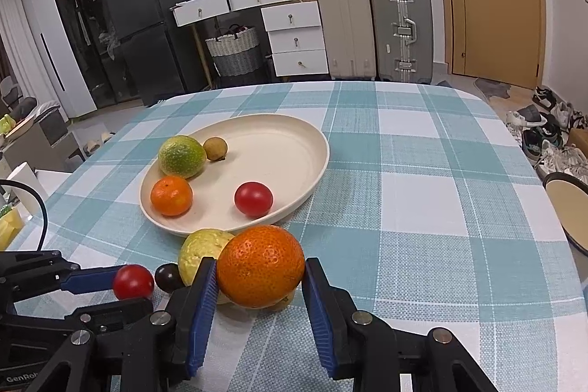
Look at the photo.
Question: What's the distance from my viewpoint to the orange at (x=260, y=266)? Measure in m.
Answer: Its depth is about 0.108 meters.

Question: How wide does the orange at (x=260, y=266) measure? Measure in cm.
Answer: roughly 3.9 centimeters

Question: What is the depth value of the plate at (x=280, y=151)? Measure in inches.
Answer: About 12.1 inches from the camera.

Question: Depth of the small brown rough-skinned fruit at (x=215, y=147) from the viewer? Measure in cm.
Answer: The depth is 31.3 centimeters.

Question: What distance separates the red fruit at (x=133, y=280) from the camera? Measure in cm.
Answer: It's 16.6 centimeters away.

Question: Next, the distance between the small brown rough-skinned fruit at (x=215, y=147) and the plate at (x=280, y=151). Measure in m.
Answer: They're about 0.075 meters apart.

